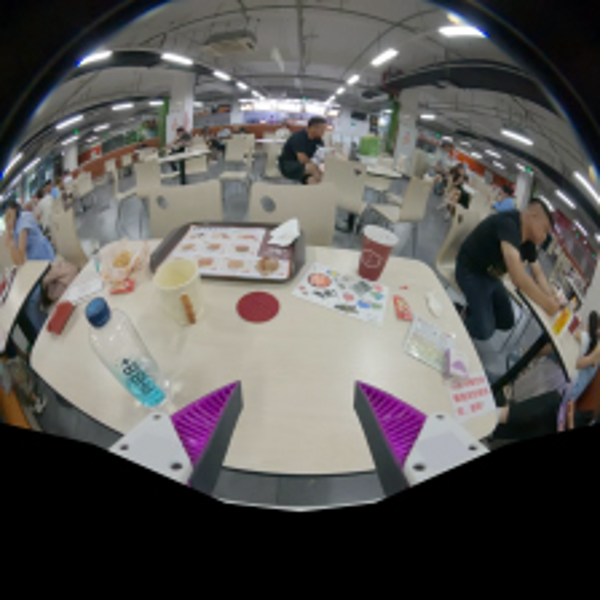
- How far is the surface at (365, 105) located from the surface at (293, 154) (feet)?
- 19.5 feet.
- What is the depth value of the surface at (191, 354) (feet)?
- 1.3 feet.
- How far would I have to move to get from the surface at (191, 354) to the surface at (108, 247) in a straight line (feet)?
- 2.0 feet.
